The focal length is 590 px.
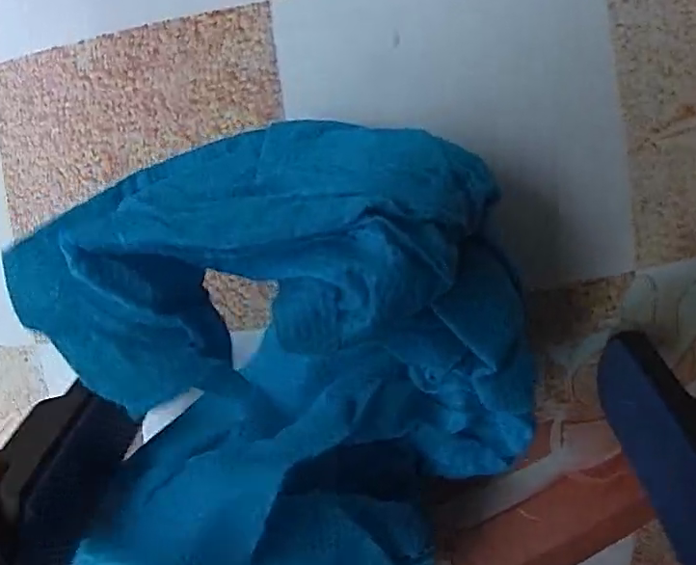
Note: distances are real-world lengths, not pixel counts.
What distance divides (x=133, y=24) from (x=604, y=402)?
0.336 ft

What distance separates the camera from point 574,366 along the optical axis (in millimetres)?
96

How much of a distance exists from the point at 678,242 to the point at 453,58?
50mm

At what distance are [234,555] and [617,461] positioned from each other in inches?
2.74

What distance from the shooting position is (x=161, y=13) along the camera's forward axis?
0.09 meters

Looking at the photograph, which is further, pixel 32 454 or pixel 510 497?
pixel 510 497

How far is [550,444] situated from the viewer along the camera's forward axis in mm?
100

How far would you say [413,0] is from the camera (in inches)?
3.30

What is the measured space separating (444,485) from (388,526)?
0.042 ft

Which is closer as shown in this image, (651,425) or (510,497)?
(651,425)

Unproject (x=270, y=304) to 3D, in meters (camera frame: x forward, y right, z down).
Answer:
(0.096, -0.013, 0.004)

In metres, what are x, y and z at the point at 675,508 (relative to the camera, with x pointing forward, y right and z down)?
(0.073, 0.047, 0.035)

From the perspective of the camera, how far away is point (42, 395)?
0.10m

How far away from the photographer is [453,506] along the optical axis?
103 mm

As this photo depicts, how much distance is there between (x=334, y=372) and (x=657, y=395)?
0.05 meters

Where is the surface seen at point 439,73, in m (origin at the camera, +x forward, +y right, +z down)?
(0.086, 0.014, -0.032)

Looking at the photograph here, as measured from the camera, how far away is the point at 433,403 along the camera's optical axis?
0.309ft

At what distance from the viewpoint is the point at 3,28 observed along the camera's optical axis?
8.6 cm

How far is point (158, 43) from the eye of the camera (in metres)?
0.09
